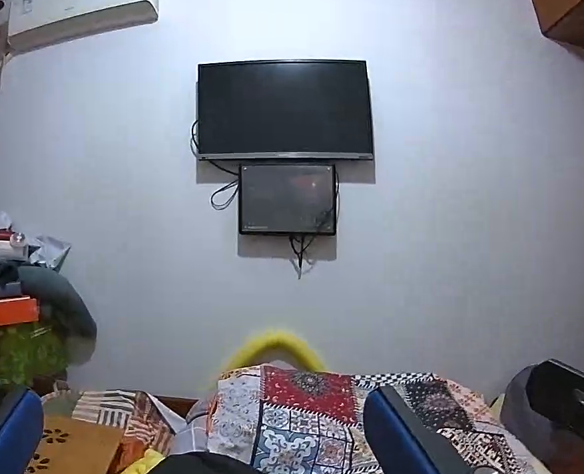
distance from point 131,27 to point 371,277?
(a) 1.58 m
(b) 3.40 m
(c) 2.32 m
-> a
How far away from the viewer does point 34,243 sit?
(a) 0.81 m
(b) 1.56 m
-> b
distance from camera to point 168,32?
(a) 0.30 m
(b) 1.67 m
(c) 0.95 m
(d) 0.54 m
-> b
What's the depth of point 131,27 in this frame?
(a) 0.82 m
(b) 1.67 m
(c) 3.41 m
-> b
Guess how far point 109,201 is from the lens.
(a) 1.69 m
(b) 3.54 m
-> a
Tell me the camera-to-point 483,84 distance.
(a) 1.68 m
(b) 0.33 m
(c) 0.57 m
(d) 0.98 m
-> a
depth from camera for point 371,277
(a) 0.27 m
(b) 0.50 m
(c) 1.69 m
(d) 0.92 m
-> c
